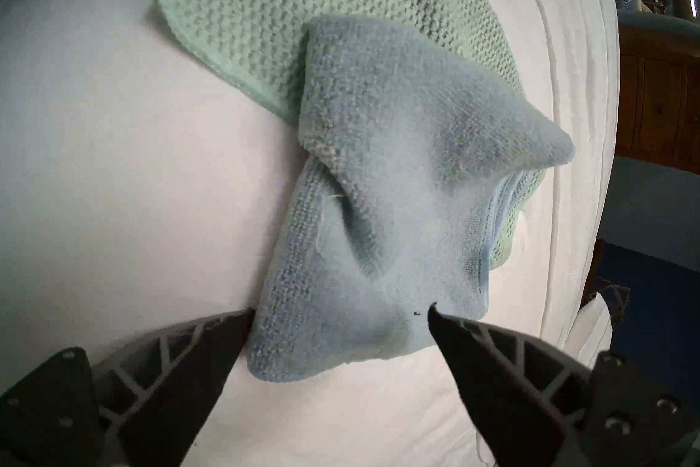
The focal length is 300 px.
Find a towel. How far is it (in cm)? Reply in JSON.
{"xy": [420, 140], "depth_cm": 11.6}
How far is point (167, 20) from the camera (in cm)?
8.1
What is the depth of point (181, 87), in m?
0.086
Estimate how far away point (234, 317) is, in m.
0.101
